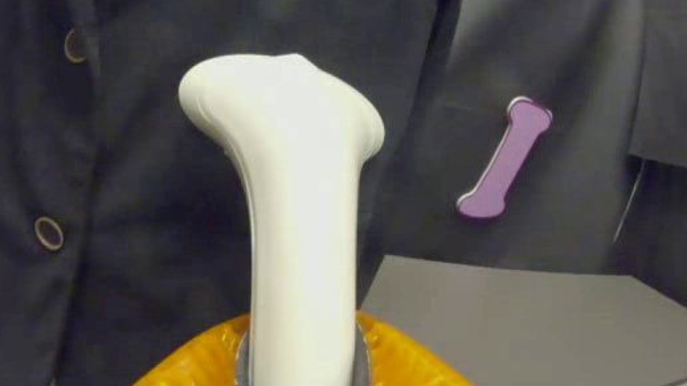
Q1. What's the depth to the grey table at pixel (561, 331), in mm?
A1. 382 mm

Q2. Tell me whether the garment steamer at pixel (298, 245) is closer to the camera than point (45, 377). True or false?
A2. true

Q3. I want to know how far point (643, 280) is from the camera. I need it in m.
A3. 0.814 m

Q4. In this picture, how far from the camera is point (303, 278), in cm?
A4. 11.6 cm

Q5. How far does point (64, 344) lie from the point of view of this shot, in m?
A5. 0.232 m

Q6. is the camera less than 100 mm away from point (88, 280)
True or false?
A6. false

